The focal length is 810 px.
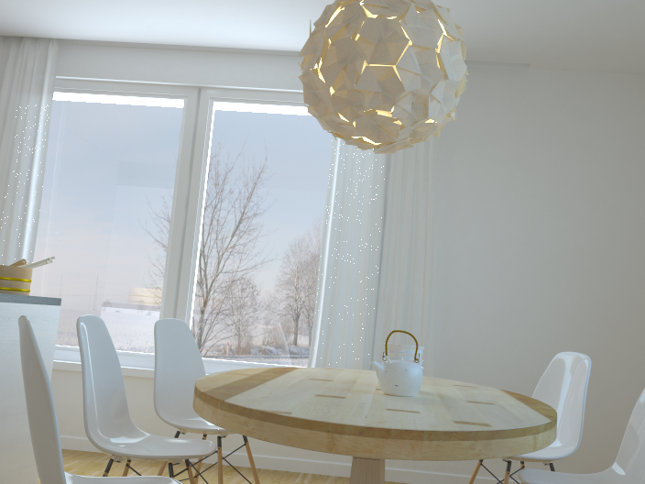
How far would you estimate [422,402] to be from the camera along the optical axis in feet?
8.19

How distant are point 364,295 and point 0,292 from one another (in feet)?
7.06

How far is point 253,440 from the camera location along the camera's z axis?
205 inches

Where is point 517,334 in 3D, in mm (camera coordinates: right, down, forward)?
(1227, 578, 5136)

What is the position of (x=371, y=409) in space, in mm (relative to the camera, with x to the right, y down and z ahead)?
(131, 443, 2186)

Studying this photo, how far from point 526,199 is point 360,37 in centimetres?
276

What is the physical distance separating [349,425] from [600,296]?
3.70 metres

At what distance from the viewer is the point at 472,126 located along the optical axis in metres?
5.30

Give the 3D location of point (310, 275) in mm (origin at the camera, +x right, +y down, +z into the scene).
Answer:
(-81, 219, 5386)

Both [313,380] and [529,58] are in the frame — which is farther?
[529,58]

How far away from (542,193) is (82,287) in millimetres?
3114

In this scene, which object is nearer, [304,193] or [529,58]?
[529,58]

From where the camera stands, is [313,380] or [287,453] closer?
[313,380]

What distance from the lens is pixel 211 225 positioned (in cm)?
548

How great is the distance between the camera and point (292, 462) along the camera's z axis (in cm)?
517

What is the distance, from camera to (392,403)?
94.0 inches

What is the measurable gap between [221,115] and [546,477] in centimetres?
347

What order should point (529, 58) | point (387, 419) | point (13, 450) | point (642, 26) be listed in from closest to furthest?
point (387, 419) → point (13, 450) → point (642, 26) → point (529, 58)

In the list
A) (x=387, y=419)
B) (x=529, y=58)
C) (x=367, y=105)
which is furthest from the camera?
(x=529, y=58)

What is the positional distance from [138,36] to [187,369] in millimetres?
2561

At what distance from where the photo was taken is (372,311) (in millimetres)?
5113

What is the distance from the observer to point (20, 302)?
3895 mm

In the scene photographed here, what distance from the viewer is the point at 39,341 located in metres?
4.14
